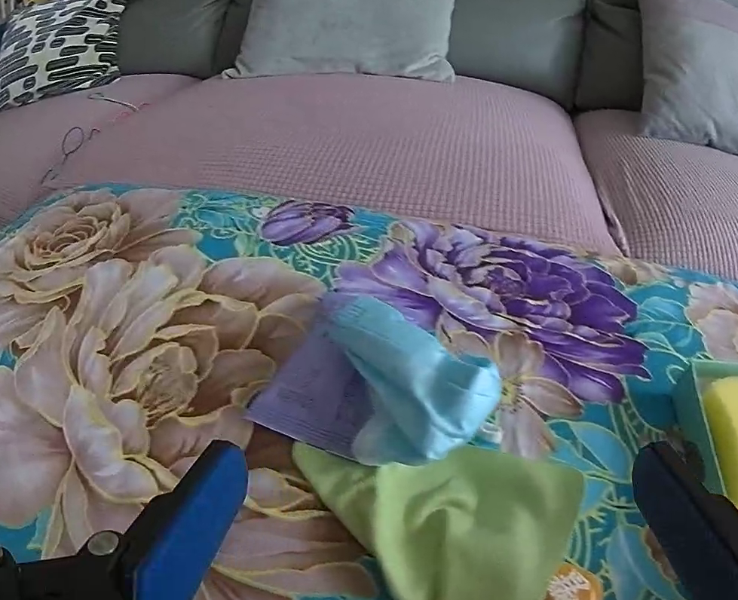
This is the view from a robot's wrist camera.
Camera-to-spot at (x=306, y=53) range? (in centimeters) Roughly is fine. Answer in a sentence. The camera is 70 centimeters from the spot at (x=306, y=53).
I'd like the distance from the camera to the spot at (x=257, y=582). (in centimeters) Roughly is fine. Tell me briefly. Estimated at 16 centimeters.
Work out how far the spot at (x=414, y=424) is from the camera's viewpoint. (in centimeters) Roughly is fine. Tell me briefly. Looks like 17 centimeters.
